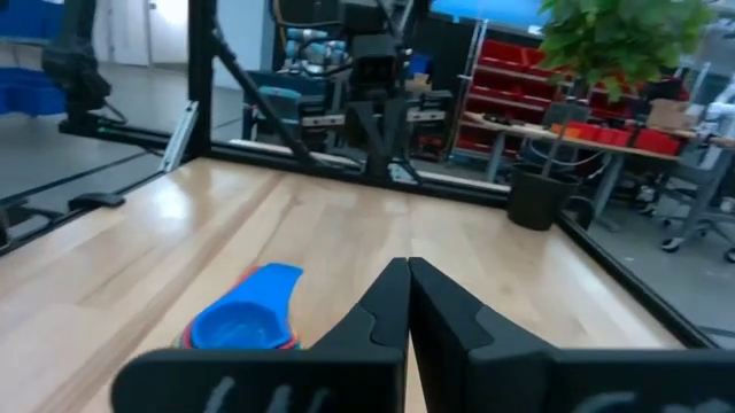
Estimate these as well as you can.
Q: How far is the surface at <37, 348> from me, looking through this camera in mm? Just the number.
A: 268
Q: depth of the surface at <605, 294>
In mm, please. Just the number.
A: 486
Q: From this vantage point, how far off is the surface at <679, 267> in mm? Just the number.
A: 2727
Q: Is the surface at <294, 51> more remote from the camera than the surface at <649, 294>? (yes/no)
A: Yes
Q: Is the surface at <448, 352> or the surface at <474, 73> the nearer one?
A: surface at <448, 352>
Q: Distance from the surface at <649, 294> to the surface at <605, 294> in mm? Just the number.
A: 49
Q: How far apart, point to point, are the surface at <679, 267> and the surface at <37, 348> in mm? Just the number.
A: 3544
